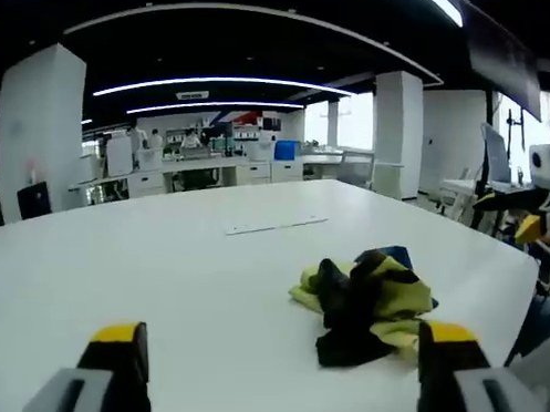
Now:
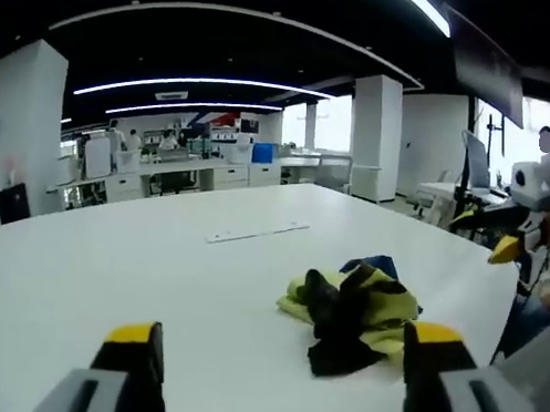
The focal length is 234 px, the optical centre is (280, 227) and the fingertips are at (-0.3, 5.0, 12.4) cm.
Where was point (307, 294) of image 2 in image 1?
[319, 283]
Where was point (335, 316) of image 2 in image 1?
[346, 306]
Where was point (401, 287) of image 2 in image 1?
[413, 276]
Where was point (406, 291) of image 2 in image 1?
[419, 281]
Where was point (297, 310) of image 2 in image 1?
[309, 300]
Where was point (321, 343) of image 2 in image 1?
[330, 333]
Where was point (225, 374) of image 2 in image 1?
[230, 362]
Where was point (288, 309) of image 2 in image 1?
[300, 299]
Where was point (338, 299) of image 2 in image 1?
[348, 287]
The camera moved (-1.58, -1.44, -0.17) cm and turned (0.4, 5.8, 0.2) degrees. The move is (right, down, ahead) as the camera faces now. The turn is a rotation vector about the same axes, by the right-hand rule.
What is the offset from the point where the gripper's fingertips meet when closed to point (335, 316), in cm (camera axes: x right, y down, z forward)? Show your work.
Same point in image 1: (346, 306)
Lens distortion: small
With the camera's turn undone = (346, 306) rotated by (-0.4, -5.8, -0.2) degrees = (321, 306)
Disparity in x = 321 − 335 = -14 px
Pixels from centre = 321 − 280 = 41 px
Depth = (focal length × move right − pixels from centre × move ahead) / disparity = (234 × (-1.58) − 41 × (-0.17)) / (-14) = (-369.72 − (-6.97)) / (-14) = -362.75 / (-14) = 25.9 cm
Right of the camera ≈ 6.5 cm
Down from the camera ≈ 10.6 cm
From the fingertips = (right, down, depth) − fingertips = (6.5, 10.6, 25.9) − (-0.3, 5.0, 12.4) = (6.8, 5.6, 13.5) cm
Between the fingers? no
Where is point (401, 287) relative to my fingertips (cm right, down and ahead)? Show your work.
Same point in image 1: (413, 276)
Lens distortion: too large to triangulate
Depth ≈ 24.7 cm
Right of the camera ≈ 14.5 cm
Down from the camera ≈ 7.1 cm
From the fingertips = (right, down, depth) − fingertips = (14.5, 7.1, 24.7) − (-0.3, 5.0, 12.4) = (14.8, 2.1, 12.3) cm
Between the fingers? no
